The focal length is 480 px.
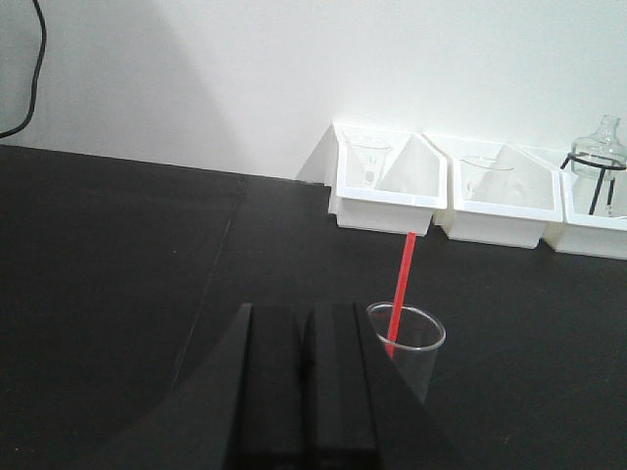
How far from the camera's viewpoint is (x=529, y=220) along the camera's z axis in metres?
0.674

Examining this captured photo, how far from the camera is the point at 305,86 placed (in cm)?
81.9

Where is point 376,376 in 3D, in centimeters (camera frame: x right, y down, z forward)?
(1.3, 2.9, 8.6)

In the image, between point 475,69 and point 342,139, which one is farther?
point 475,69

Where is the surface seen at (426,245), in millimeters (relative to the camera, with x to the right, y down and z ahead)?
(170, 43, 666)

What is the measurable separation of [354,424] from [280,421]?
13mm

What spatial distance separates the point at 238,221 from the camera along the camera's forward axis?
656 mm

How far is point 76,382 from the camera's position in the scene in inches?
13.80

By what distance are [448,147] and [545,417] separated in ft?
1.791

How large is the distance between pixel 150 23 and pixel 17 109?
10.83 inches

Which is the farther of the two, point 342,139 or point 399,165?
point 399,165

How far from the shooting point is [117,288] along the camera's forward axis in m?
0.470

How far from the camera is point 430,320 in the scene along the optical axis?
0.354 metres

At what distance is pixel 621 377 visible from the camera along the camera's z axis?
43.9 cm

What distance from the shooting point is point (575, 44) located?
2.631 feet

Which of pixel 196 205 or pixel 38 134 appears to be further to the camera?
pixel 38 134

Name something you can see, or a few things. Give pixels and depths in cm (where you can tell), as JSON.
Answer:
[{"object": "red spoon", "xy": [401, 284], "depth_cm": 37.4}, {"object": "clear glass beaker", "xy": [411, 338]}]

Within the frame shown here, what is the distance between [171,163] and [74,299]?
1.473ft
